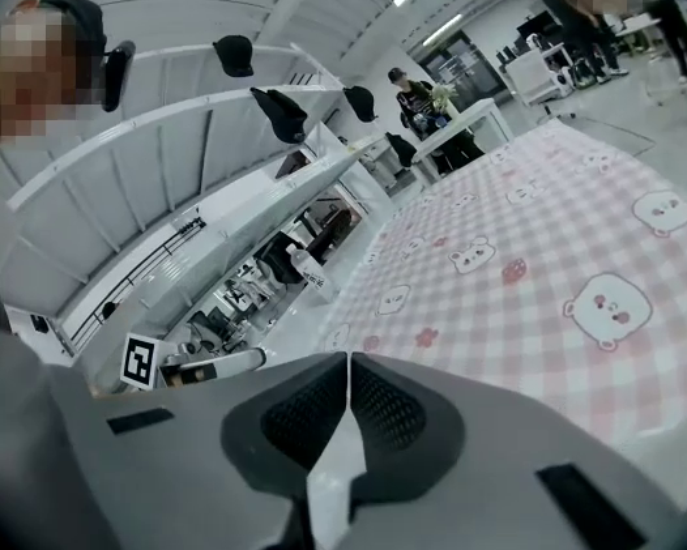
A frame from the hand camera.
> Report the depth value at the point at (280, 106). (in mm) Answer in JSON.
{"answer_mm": 522}
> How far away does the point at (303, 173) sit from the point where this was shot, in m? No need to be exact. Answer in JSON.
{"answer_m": 0.58}
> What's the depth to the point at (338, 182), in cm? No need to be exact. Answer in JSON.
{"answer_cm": 158}
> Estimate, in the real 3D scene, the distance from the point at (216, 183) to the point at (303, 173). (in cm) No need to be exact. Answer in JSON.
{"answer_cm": 72}
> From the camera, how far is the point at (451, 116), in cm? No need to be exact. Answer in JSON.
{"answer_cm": 114}
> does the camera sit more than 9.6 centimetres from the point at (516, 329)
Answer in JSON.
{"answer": true}
